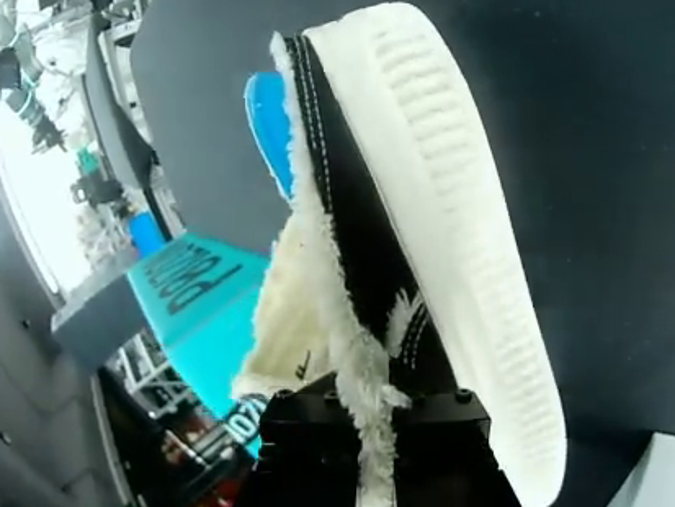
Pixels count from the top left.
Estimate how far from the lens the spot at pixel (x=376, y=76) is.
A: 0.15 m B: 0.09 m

B: 0.09 m

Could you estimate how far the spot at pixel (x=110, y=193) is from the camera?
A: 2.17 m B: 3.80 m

B: 3.80 m

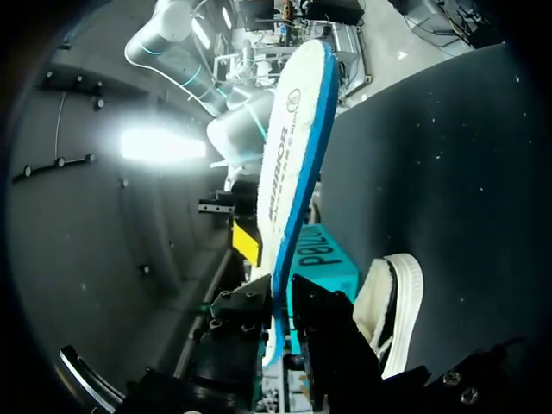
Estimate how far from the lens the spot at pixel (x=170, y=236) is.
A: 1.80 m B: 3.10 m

B: 3.10 m

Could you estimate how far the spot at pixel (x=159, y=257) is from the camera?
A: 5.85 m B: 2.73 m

B: 2.73 m

